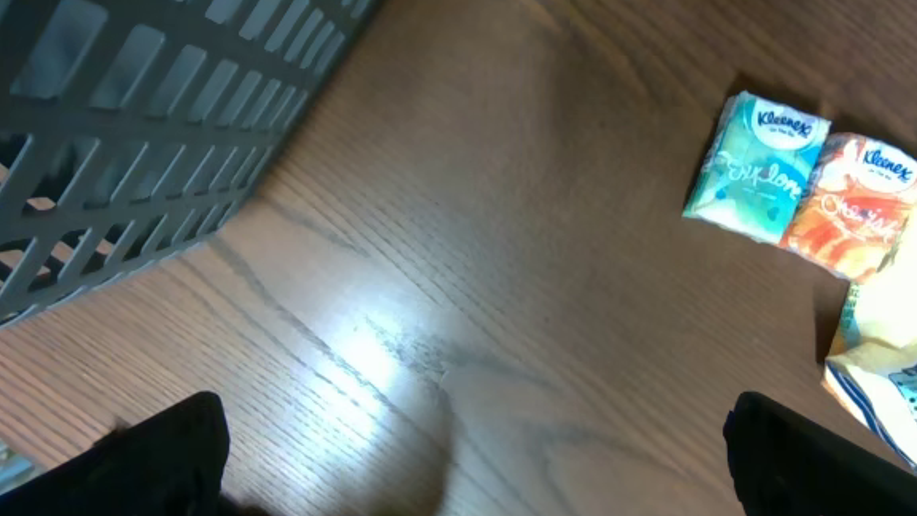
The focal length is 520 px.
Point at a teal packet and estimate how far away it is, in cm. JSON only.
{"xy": [771, 137], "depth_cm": 28.1}
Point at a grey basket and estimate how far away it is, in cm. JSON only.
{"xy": [147, 59], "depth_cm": 15.2}
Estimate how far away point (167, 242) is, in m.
0.253
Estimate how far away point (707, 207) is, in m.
0.290
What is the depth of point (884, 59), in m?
0.302
